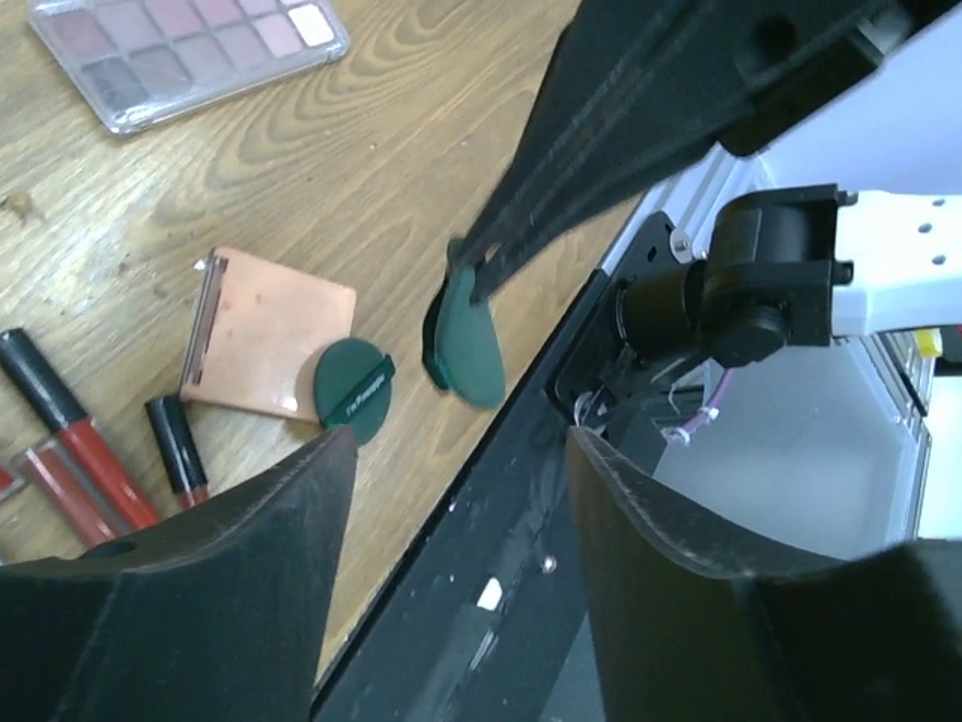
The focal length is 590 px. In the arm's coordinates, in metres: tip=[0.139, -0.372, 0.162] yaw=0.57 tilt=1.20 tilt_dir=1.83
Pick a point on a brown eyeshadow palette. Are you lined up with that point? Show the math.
Brown eyeshadow palette: pixel (148, 60)
Where the gripper would land, going straight down: (271, 466)
Gap right in the image ≈ -0.069 m
Gap up in the image ≈ 0.167 m
Image right, in the arm's axes = (cos(yaw), sin(yaw)) = (cos(0.57), sin(0.57)) = (0.842, 0.540)
Image up, in the arm's axes = (-sin(yaw), cos(yaw)) = (-0.540, 0.842)
Move = gap right × image right + gap up × image up = -0.069 × (0.842, 0.540) + 0.167 × (-0.540, 0.842) = (-0.148, 0.103) m
Target = tip + move = (0.139, -0.372) + (-0.148, 0.103) = (-0.009, -0.269) m
Distance to move = √((-0.148)² + 0.103²) = 0.180 m
Lined up (within 0.02 m)? 0.180 ≥ 0.02, so no
